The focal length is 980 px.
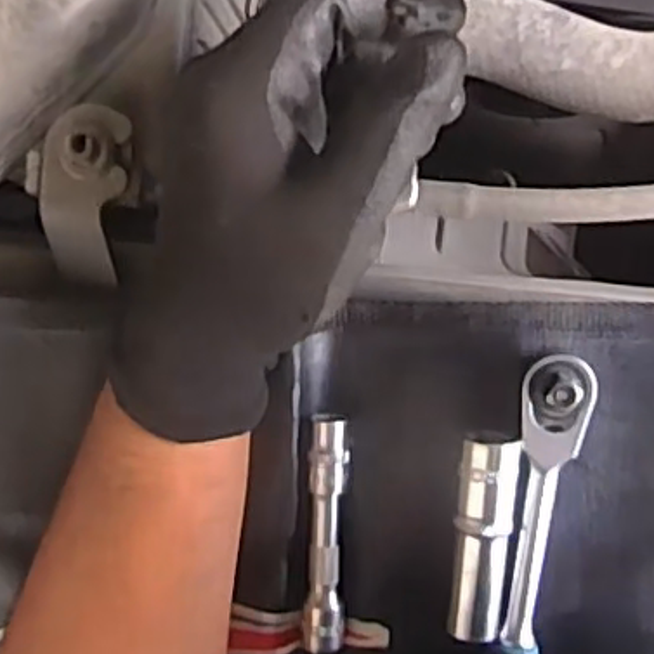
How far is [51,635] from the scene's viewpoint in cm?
33.5

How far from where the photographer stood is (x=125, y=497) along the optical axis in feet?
1.067

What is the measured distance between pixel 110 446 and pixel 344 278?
0.100 metres

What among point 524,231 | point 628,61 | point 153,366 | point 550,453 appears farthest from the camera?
point 524,231

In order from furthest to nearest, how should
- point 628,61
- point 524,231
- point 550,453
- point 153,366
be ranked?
1. point 524,231
2. point 628,61
3. point 550,453
4. point 153,366

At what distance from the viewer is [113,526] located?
32.6 centimetres

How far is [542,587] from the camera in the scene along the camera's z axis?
1.211 feet

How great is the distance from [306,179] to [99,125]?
102 mm

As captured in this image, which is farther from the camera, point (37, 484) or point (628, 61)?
point (628, 61)

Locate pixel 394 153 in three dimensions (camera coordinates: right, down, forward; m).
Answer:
(0.019, -0.050, 0.284)

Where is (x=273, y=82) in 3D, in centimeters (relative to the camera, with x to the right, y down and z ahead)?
(-1.6, -7.2, 29.2)

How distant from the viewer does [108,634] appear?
12.83 inches

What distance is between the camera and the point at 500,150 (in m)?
1.066

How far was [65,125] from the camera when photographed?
1.159 ft

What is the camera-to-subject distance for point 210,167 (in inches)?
11.54

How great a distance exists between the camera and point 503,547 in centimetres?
36.6

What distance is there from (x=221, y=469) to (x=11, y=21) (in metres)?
0.170

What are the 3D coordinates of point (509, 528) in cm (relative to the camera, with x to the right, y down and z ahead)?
(6.8, 7.5, 36.2)

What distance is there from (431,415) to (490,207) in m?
0.083

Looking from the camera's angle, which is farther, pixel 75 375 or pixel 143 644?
pixel 75 375

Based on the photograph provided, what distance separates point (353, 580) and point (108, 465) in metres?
0.117

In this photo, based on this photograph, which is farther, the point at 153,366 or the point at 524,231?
the point at 524,231

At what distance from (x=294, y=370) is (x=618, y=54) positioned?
0.710ft
